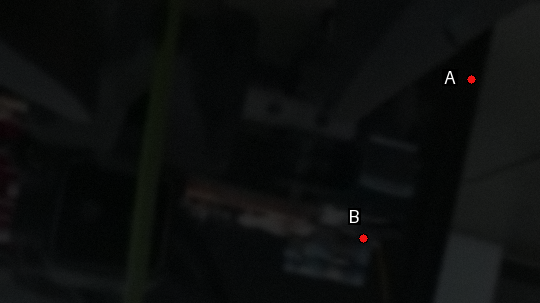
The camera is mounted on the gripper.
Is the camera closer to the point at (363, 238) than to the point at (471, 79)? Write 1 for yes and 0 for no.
0
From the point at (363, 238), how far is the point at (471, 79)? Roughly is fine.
They're about 2028 mm apart.
